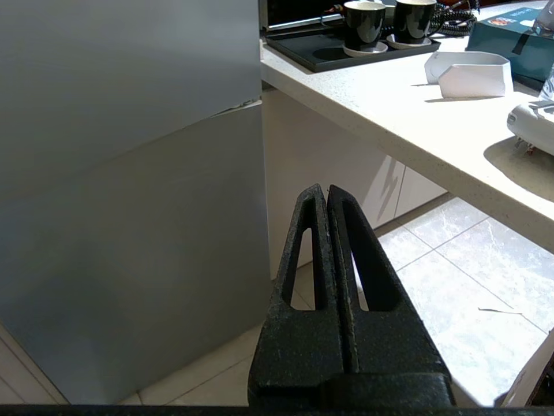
Operator: Need to know the nearer one: the spot at pixel <199, 199> or the spot at pixel <407, 130>.
a: the spot at pixel <199, 199> b: the spot at pixel <407, 130>
Robot: b
Operator: need distance the spot at pixel <307, 286> to the spot at pixel <407, 130>
a: 1.57 metres b: 0.46 metres c: 0.85 metres d: 0.25 metres
Robot: c
Operator: If I'm looking through this camera, how far away is the spot at pixel <168, 334>?
a: 1.70 metres b: 1.06 metres
Robot: b
Operator: Identify the one closer to the camera: the spot at pixel <307, 286> or the spot at pixel <204, 316>.
a: the spot at pixel <204, 316> b: the spot at pixel <307, 286>
Robot: a
Operator: What is the Euclidean distance between the spot at pixel <199, 199> and the spot at pixel <168, 334>?
a: 0.65 metres b: 0.44 metres c: 0.97 metres
Robot: b
Operator: Looking at this photo, what's the depth of the spot at pixel <186, 177>?
a: 0.83 metres b: 1.59 metres
Robot: a
